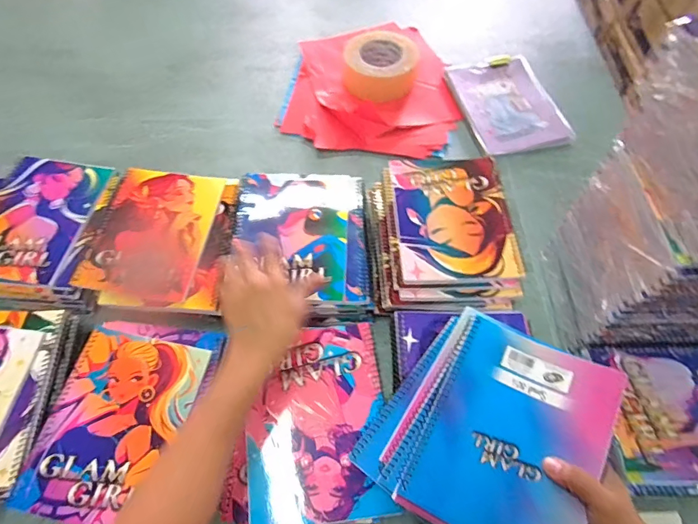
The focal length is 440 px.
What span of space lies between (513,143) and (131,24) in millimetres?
851

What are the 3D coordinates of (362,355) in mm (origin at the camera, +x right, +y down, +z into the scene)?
(14, 105, 487)

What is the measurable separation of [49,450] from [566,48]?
41.73 inches

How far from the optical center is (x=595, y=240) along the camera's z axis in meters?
0.509

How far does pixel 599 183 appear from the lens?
19.46 inches

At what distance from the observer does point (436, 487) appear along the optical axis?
1.267 feet

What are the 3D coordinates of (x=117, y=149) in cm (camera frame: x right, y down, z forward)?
(-39.3, -18.8, 73.6)

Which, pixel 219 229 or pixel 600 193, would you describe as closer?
pixel 600 193

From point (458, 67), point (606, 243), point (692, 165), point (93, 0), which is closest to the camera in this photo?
point (692, 165)

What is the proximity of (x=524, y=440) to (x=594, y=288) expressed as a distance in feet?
0.672

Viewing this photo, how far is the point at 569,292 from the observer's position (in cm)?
56.9

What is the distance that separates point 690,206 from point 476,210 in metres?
0.249

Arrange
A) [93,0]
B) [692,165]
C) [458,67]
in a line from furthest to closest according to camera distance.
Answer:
[93,0] → [458,67] → [692,165]

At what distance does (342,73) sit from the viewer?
86.3cm

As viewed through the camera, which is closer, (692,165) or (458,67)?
(692,165)

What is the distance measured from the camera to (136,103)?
2.709ft

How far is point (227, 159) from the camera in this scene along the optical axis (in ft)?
2.397

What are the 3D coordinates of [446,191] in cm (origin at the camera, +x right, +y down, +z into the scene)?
(13.1, -9.5, 62.1)

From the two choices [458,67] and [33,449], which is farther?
[458,67]

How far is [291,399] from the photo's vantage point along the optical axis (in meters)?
0.460

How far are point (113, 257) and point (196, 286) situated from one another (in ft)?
0.414

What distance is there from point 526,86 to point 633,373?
55.4 cm

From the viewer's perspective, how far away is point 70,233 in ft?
1.903
